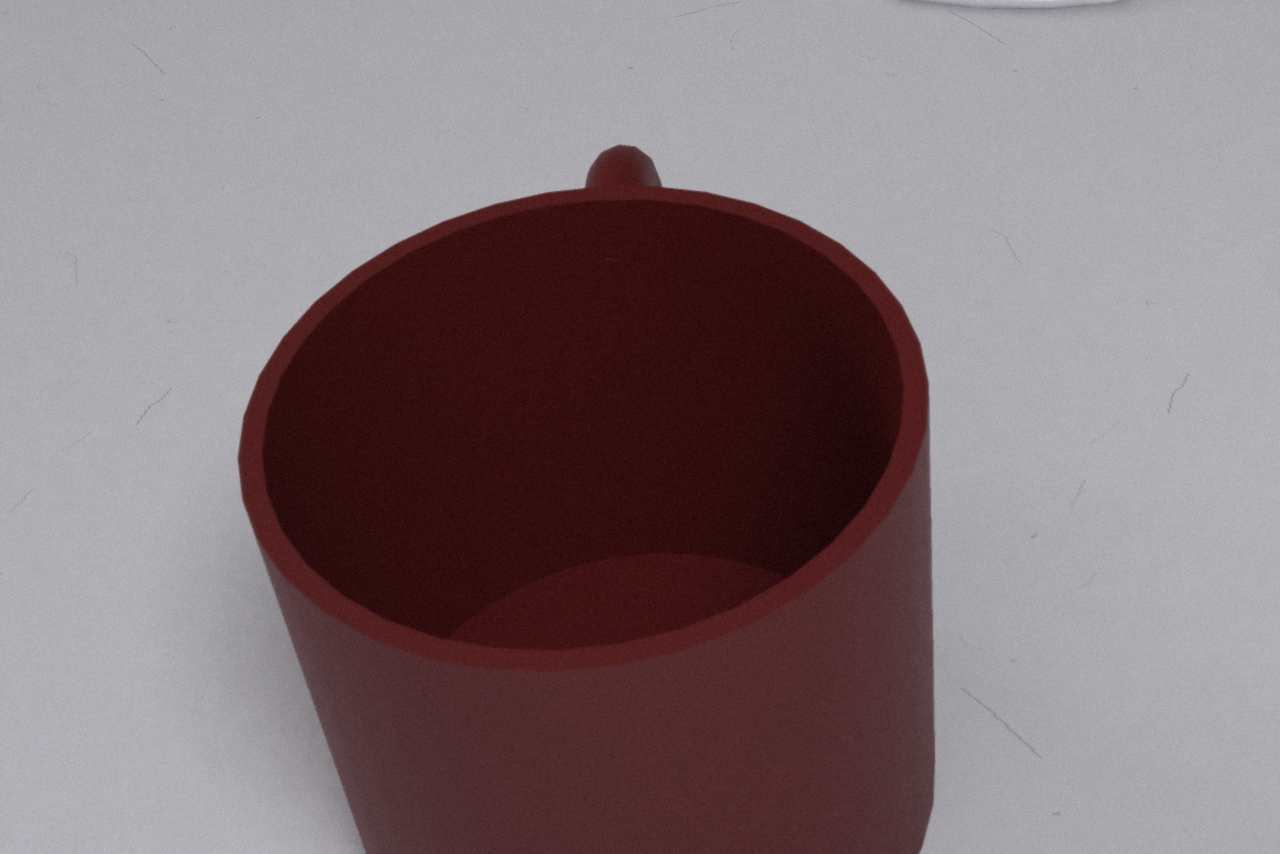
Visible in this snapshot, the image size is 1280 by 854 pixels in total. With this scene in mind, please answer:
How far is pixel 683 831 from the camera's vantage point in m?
0.248

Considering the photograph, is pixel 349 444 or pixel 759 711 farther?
pixel 349 444

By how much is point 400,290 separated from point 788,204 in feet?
0.442

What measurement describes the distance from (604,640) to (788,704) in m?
0.085

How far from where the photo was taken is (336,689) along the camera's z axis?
0.818 ft

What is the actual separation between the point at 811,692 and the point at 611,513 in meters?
0.090

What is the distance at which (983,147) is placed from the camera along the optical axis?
1.333 feet

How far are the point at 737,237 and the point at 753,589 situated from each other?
0.068m

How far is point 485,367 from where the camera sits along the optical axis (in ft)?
0.984

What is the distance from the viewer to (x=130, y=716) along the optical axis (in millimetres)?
327

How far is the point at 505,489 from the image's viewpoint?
317 mm

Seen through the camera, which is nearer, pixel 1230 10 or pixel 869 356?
pixel 869 356

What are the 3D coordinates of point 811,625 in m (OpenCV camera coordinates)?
(0.019, 0.022, 0.234)

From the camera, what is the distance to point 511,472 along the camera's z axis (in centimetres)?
31.5

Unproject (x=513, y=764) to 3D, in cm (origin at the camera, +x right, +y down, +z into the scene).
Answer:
(-1.4, 3.9, 23.9)

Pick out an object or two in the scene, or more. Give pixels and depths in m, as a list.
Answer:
- mug [608,505]: 0.326 m

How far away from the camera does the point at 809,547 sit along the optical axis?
31.8cm

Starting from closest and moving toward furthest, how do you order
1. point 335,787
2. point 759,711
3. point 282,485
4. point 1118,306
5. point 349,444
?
point 759,711
point 282,485
point 349,444
point 335,787
point 1118,306
